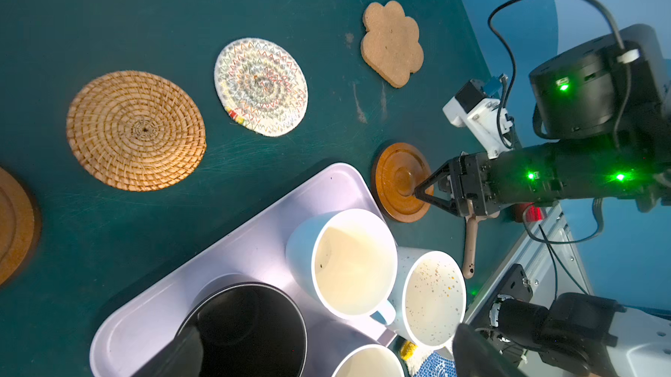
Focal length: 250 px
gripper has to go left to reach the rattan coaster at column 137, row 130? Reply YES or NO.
YES
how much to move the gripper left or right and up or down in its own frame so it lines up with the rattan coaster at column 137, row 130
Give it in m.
0.170 to the left and 0.030 up
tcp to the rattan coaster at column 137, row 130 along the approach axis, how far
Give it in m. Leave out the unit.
0.172
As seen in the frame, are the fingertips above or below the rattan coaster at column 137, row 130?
below
